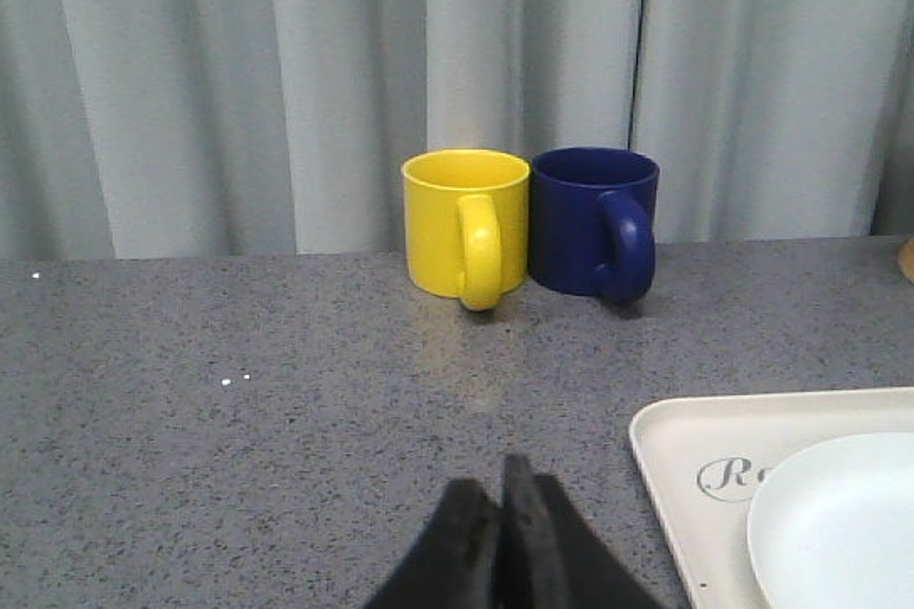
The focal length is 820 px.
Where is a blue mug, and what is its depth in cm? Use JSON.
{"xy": [591, 194], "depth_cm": 53.7}
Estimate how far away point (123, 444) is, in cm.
42.9
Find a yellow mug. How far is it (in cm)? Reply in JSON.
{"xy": [465, 195], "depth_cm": 53.2}
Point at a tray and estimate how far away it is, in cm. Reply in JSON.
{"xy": [704, 448], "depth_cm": 42.3}
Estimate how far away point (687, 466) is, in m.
0.411
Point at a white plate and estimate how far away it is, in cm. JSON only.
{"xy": [891, 540], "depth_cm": 36.4}
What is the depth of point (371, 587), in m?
0.340
